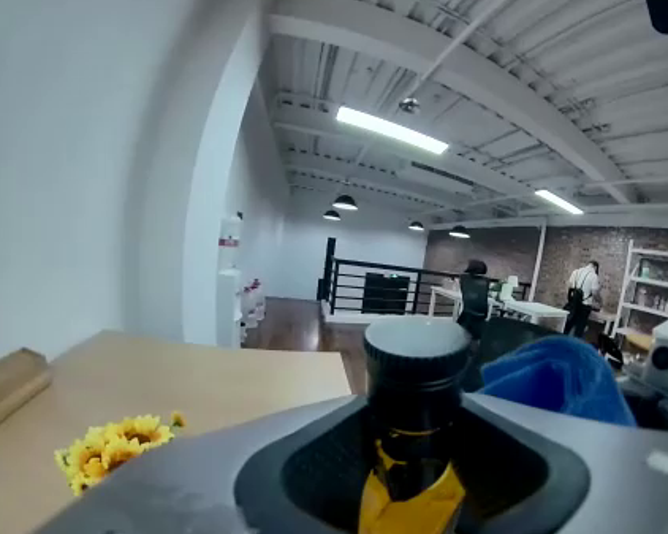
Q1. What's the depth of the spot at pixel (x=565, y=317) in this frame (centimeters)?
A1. 210.4

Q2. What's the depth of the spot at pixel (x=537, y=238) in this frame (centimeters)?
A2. 377.0

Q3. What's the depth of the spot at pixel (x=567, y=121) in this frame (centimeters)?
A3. 146.2

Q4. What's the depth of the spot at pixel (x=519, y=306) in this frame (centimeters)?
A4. 229.6

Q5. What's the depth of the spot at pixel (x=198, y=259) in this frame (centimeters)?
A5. 135.0

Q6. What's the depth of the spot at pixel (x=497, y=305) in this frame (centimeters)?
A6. 264.8

